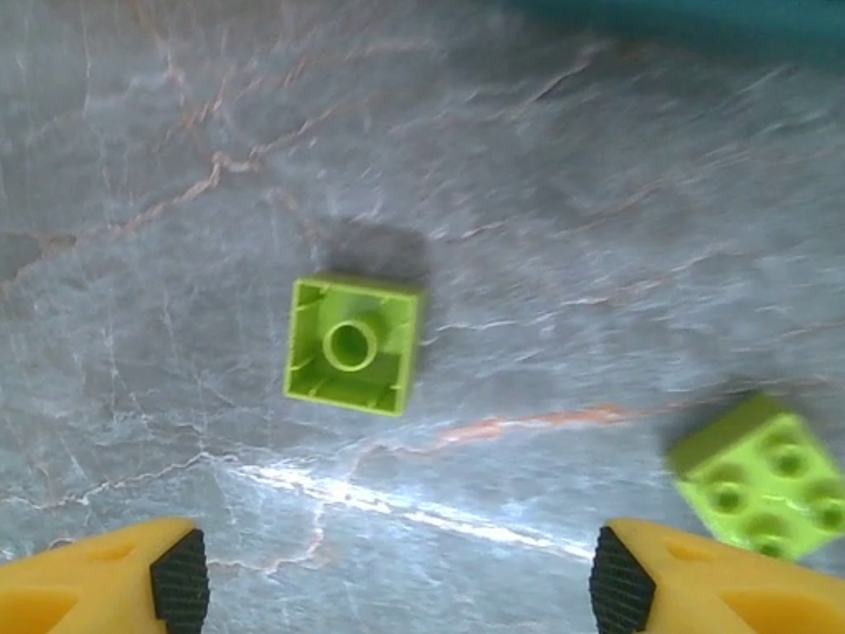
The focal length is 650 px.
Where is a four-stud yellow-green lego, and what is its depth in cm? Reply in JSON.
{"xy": [768, 474], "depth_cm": 15.2}
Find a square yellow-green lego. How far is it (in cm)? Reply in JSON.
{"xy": [352, 344], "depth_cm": 17.1}
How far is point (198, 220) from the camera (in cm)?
19.2
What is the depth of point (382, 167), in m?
0.179
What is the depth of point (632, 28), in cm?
16.1
